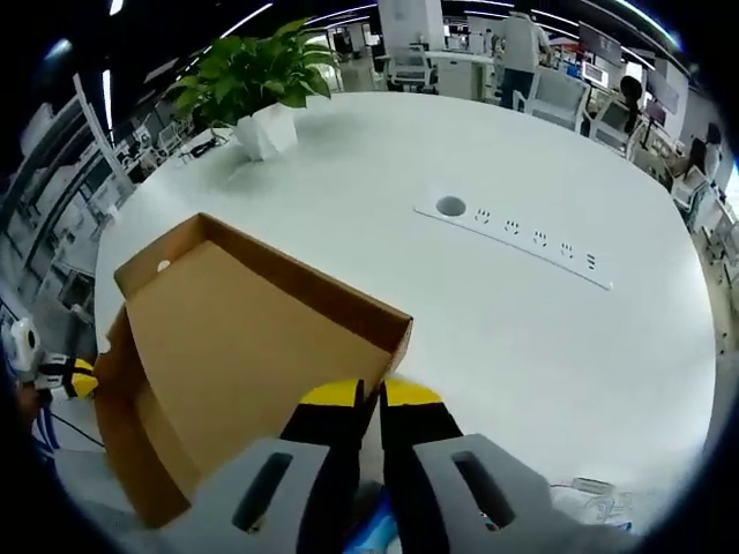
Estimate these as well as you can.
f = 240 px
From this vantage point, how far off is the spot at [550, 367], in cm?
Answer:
Approx. 17.1 cm
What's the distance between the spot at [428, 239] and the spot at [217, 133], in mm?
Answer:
Approx. 1211 mm
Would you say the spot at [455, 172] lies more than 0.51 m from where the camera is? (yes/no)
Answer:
No
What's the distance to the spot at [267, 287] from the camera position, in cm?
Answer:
Approx. 20.7 cm
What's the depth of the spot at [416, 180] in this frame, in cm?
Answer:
Approx. 35.1 cm
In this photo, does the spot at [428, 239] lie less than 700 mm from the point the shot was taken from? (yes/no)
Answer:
Yes
